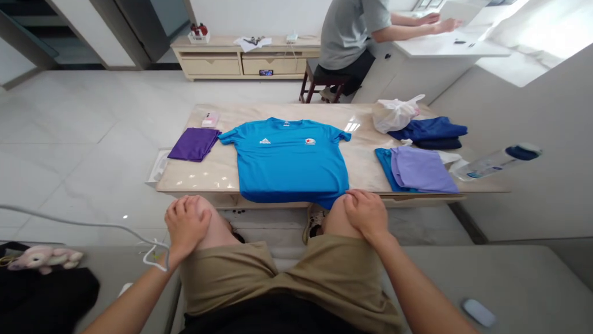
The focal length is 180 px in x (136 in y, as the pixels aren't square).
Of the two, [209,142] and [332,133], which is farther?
[332,133]

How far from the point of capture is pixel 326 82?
150.0 centimetres

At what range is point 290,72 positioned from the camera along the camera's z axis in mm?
1928

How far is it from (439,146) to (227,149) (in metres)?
0.958

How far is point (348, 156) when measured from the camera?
83.4 cm

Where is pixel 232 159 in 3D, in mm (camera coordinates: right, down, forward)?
(-281, -46, 750)

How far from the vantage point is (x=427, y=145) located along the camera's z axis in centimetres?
90.3

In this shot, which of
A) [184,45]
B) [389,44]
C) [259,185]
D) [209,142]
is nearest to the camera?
[259,185]

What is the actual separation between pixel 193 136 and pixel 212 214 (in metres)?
0.515

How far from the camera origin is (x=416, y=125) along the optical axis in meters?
0.915

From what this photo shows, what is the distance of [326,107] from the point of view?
3.692 ft

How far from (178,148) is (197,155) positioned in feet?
0.355

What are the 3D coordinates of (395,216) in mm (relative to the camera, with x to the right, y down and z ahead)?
(553, 378, 1152)

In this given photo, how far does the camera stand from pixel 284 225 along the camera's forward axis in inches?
40.43

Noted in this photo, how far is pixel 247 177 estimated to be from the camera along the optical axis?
26.09 inches

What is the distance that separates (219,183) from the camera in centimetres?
285.5

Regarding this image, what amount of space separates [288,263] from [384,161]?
2.032ft

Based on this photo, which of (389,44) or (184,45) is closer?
(389,44)

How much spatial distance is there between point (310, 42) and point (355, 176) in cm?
199.9

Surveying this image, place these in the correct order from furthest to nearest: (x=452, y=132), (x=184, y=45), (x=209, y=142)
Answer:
(x=184, y=45)
(x=452, y=132)
(x=209, y=142)

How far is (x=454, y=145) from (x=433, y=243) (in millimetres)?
678

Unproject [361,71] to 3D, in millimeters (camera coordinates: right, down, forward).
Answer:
(433, -870, 1301)

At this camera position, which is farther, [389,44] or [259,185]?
[389,44]
